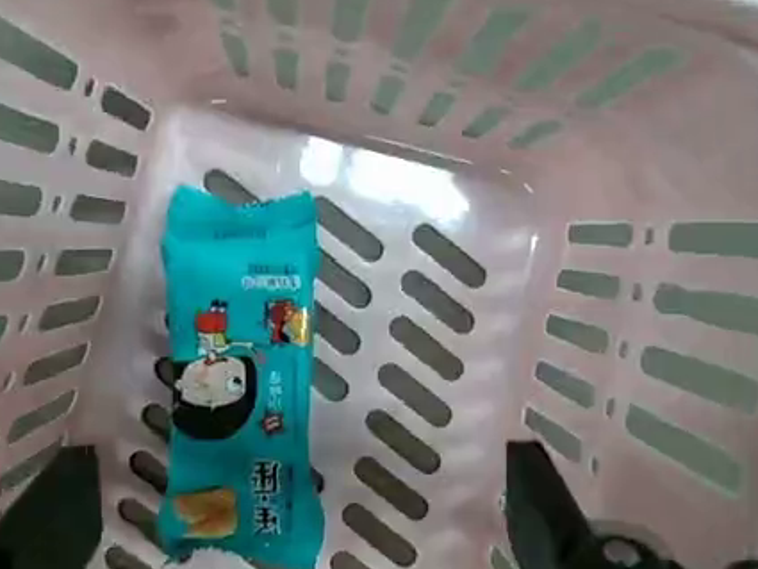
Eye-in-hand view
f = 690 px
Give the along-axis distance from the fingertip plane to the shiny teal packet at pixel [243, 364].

0.072 meters.

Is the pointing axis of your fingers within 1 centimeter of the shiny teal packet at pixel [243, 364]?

No.

